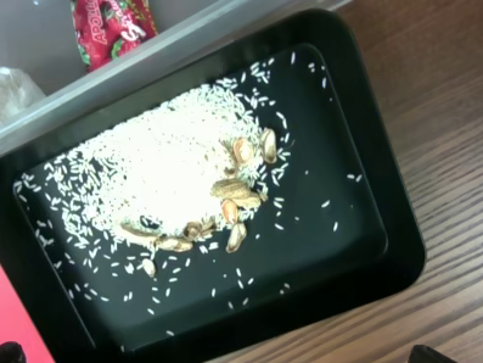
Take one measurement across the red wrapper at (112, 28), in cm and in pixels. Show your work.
True size ≈ 5.1 cm
Edges: (77, 36), (152, 21)
Size in the image = sqrt((152 - 77)^2 + (36 - 21)^2) = 76 px
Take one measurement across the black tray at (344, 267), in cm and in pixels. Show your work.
True size ≈ 27.2 cm
Edges: (22, 299), (385, 136)
Size in the image = sqrt((385 - 22)^2 + (299 - 136)^2) = 398 px
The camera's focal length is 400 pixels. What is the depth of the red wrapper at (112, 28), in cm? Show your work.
Distance from the camera = focal length * true size / size in the image = 400 * 5.1 / 76 = 26.8 cm
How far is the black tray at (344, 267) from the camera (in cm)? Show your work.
Distance from the camera = focal length * true size / size in the image = 400 * 27.2 / 398 = 27.3 cm
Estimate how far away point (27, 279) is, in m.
0.291
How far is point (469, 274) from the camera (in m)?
0.294
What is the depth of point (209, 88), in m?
0.274
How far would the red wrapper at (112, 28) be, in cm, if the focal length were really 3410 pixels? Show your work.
Distance from the camera = focal length * true size / size in the image = 3410 * 5.1 / 76 = 228.8 cm
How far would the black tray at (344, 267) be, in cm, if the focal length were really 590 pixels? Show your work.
Distance from the camera = focal length * true size / size in the image = 590 * 27.2 / 398 = 40.3 cm
